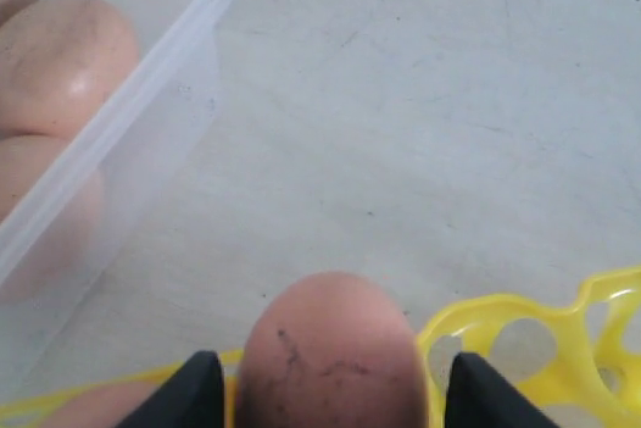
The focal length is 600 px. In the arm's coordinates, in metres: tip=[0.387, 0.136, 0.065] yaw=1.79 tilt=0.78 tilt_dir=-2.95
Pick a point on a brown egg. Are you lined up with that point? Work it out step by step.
Brown egg: at (329, 394)
Going straight down, the gripper lands at: (338, 393)
Offset right in the image ≈ -0.002 m
Offset up in the image ≈ -0.004 m
Image right, in the arm's axes = (cos(yaw), sin(yaw)) = (cos(1.79), sin(1.79)) = (-0.217, 0.976)
Image up, in the arm's axes = (-sin(yaw), cos(yaw)) = (-0.976, -0.217)
Move = offset right × image right + offset up × image up = -0.002 × (-0.217, 0.976) + (-0.004) × (-0.976, -0.217) = (0.004, -0.001) m
Goal = tip + move = (0.387, 0.136) + (0.004, -0.001) = (0.391, 0.135) m
Length of the move = √(0.004² + (-0.001)²) = 0.004 m
Lined up (within 0.02 m)? 0.004 < 0.02, so yes
